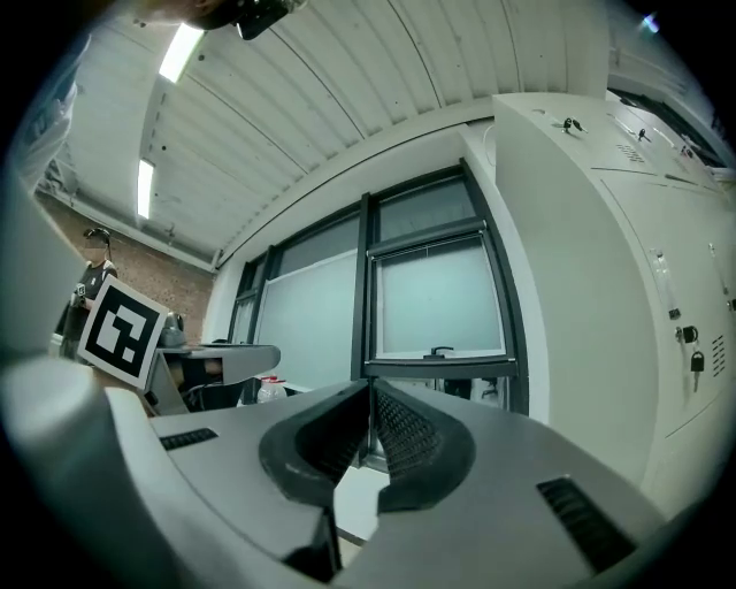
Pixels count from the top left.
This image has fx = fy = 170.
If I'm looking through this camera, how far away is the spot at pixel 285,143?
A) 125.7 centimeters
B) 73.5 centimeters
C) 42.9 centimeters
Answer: A
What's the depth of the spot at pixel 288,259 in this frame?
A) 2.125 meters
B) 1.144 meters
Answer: A
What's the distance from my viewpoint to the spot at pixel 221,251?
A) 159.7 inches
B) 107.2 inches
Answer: B
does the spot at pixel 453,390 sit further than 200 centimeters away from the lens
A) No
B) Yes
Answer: A
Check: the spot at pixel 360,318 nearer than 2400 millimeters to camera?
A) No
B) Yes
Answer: B
